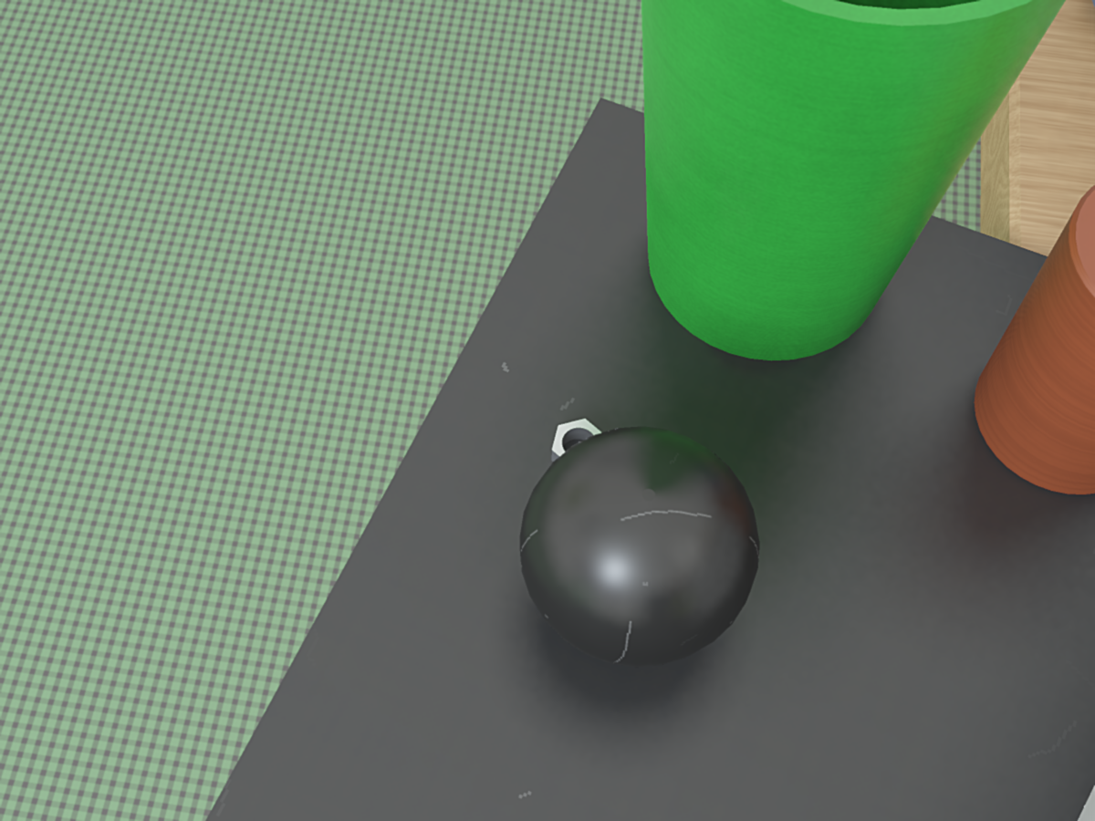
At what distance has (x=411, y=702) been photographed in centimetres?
27.1

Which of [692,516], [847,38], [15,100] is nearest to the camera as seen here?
[847,38]

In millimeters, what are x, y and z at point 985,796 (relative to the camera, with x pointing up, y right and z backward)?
(-70, 79, -266)

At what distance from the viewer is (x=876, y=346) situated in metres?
0.310

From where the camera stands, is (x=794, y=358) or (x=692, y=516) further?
(x=794, y=358)

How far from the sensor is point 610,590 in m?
0.244

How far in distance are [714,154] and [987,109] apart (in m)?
0.045

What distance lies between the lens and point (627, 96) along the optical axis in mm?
1118

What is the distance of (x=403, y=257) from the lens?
1.043m

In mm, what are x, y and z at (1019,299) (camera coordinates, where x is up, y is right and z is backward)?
(24, 101, -316)

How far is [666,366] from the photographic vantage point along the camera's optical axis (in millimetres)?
307

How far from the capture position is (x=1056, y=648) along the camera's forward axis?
0.279 metres

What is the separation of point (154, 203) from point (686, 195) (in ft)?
2.815

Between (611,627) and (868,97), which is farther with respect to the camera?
(611,627)

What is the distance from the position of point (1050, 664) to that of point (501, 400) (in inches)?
4.65

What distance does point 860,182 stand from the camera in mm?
243

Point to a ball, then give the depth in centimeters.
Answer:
(639, 546), 24.3 centimeters

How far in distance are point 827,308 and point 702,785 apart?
0.094 metres
